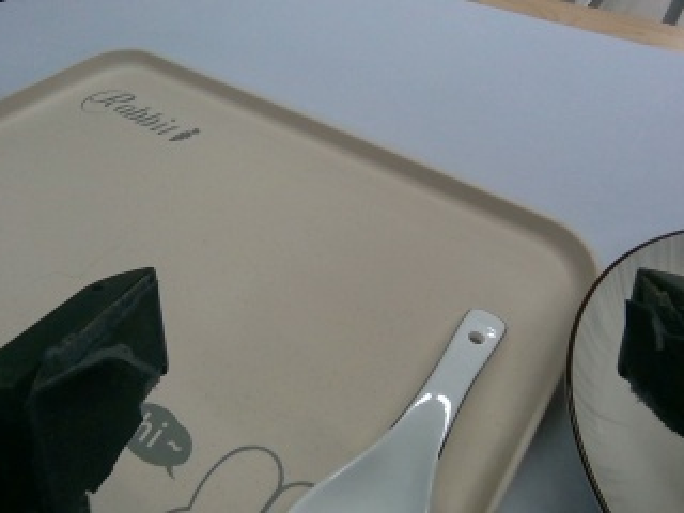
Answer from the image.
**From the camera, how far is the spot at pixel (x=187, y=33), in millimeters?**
~399mm

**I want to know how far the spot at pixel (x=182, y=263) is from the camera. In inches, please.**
~9.1in

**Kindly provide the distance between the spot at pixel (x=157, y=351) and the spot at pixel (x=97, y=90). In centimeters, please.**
~32.4cm

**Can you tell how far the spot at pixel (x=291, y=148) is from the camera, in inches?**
~11.2in

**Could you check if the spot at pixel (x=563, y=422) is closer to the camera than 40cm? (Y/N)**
Y

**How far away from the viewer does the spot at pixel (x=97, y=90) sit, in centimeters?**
~34.0cm

